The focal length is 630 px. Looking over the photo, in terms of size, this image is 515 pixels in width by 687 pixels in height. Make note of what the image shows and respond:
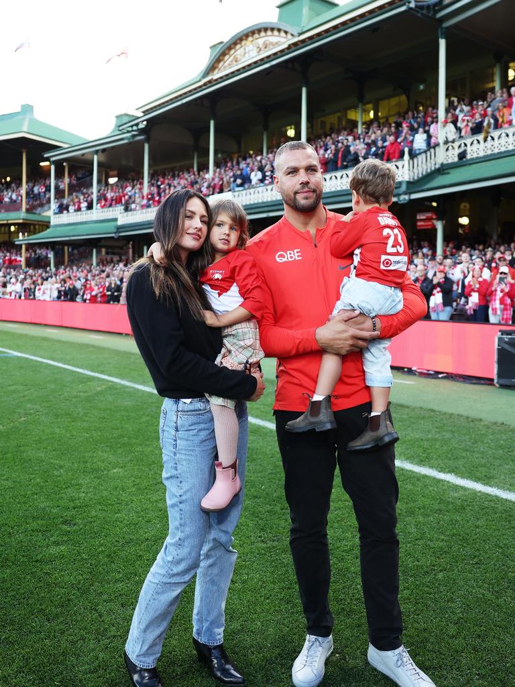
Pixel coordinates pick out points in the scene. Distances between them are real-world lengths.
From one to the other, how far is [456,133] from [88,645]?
17.8m

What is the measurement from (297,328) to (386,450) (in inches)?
26.9

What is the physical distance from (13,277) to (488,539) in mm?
34210

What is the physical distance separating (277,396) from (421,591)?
1.53m

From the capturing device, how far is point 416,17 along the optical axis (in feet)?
59.9

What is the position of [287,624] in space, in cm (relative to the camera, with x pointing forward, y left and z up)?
(325, -15, -145)

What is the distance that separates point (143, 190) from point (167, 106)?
619 centimetres

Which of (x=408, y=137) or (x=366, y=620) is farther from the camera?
(x=408, y=137)

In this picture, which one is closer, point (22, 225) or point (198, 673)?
point (198, 673)

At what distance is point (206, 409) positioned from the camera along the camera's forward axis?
2.71 meters

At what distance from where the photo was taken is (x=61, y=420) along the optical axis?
25.4 feet

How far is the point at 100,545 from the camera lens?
166 inches

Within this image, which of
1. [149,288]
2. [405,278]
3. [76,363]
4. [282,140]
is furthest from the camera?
[282,140]

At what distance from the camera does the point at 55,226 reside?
3741cm

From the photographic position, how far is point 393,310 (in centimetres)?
303

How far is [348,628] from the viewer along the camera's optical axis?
323cm

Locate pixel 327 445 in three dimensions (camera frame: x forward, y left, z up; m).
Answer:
(2.91, -0.32, -0.47)

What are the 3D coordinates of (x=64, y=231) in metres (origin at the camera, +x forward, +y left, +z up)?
(35.22, 10.77, 6.24)

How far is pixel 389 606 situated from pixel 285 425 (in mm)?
914

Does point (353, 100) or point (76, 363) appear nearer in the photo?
point (76, 363)

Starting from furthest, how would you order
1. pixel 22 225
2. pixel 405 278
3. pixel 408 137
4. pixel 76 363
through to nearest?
pixel 22 225
pixel 408 137
pixel 76 363
pixel 405 278

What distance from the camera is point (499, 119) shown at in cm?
1645

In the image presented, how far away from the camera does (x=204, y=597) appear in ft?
9.52
